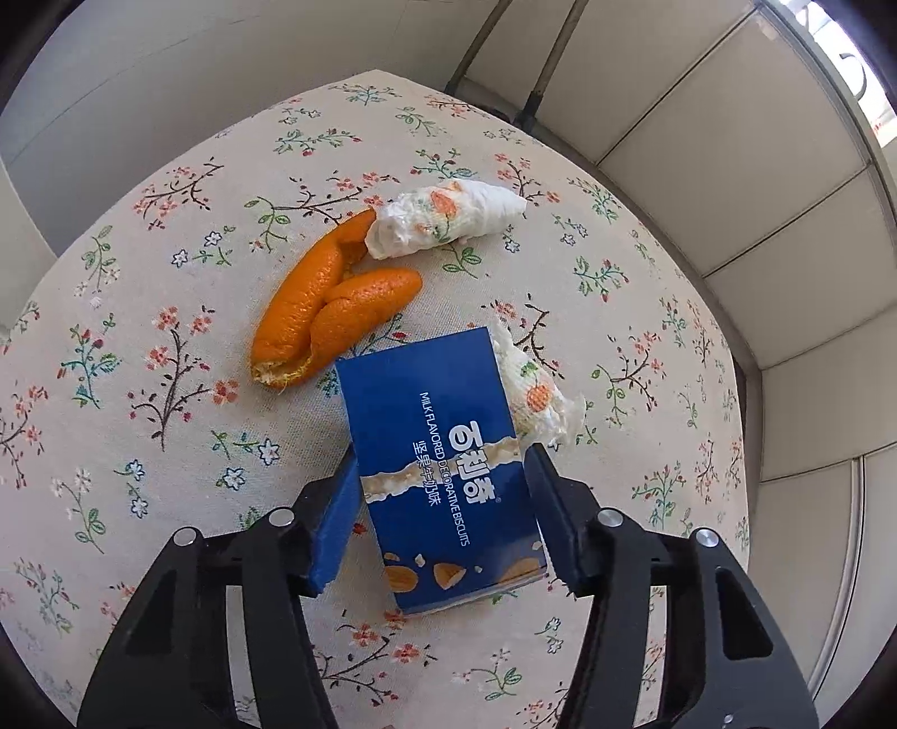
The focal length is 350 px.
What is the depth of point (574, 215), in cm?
20.9
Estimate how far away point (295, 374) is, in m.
0.115
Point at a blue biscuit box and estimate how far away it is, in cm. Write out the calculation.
Location: (443, 471)
Opposite edges: (363, 491), (520, 452)
Size in the image = sqrt((520 - 363)^2 + (491 - 452)^2) = 162 px
True size: about 5.3 cm
Depth = focal length * true size / size in the image = 350 * 5.3 / 162 = 11.5 cm
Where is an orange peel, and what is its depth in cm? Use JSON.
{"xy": [331, 320], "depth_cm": 11.7}
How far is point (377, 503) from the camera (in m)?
0.104
